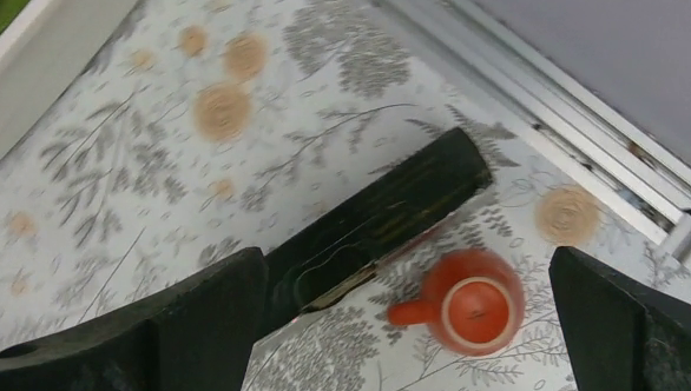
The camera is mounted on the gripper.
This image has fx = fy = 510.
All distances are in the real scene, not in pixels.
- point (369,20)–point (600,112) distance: 0.174 meters.
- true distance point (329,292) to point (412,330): 0.070 meters.
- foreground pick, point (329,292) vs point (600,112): Point (329,292).
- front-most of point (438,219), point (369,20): Point (438,219).
